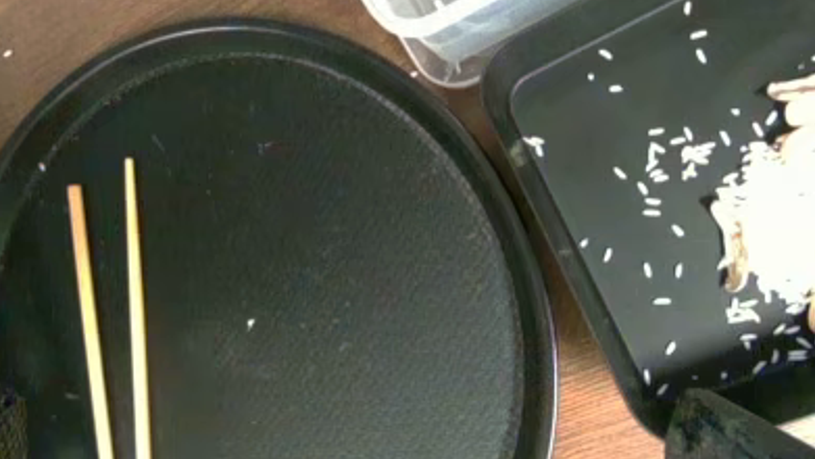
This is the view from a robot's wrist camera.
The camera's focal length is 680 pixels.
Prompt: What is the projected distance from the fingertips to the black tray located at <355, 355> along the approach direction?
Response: ~0.209 metres

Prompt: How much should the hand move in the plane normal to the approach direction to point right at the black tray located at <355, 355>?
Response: right: 0.005 metres, then down: 0.161 metres

